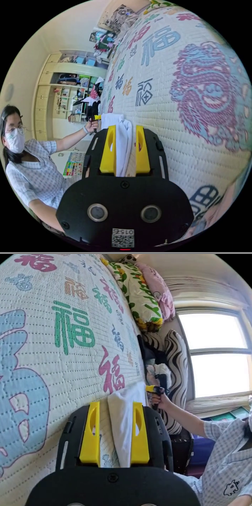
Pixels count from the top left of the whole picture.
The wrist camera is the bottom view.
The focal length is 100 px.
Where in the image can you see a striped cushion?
[179,368]

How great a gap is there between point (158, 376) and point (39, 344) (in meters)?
0.730

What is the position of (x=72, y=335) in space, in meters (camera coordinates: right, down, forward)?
(-0.089, -0.081, 0.151)

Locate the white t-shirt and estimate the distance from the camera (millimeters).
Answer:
[123,428], 190 millimeters

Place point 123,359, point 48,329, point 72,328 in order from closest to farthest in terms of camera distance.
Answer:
point 48,329
point 72,328
point 123,359

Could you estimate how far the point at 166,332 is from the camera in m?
1.244

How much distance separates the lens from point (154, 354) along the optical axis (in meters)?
0.855

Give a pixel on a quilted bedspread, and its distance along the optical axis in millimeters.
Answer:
(33,350), 86 millimeters

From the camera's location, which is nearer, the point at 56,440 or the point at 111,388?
the point at 56,440

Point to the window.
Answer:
[218,354]

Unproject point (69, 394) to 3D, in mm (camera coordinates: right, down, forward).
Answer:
(-79, 18, 126)

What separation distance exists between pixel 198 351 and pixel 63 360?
1846 millimetres

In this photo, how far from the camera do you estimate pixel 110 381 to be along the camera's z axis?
0.234 metres

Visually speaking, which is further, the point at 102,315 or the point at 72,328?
the point at 102,315

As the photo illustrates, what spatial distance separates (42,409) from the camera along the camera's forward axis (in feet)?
0.277

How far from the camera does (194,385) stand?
4.198ft

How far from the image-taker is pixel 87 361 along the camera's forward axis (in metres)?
0.175

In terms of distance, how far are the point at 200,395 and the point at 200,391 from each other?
5.6 cm

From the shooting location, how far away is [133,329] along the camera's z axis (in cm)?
68.3

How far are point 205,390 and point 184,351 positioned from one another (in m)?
0.830

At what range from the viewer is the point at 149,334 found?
1.105 meters
